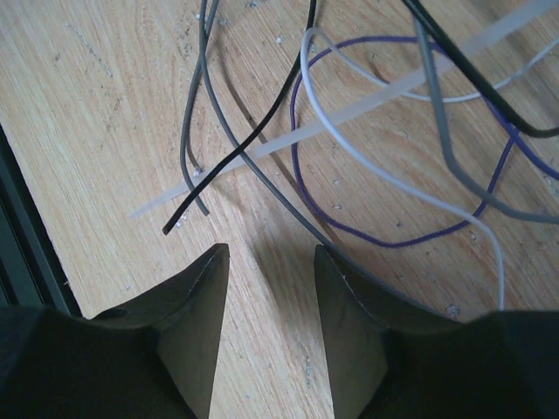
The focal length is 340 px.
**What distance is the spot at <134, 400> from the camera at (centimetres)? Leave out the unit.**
6.3

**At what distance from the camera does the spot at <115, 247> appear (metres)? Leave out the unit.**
0.198

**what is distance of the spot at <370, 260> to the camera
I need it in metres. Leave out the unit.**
0.149

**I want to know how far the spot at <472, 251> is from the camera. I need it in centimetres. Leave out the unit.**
13.5

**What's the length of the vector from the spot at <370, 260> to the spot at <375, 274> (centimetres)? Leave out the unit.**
0.6

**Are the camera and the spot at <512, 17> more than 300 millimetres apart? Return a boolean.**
False

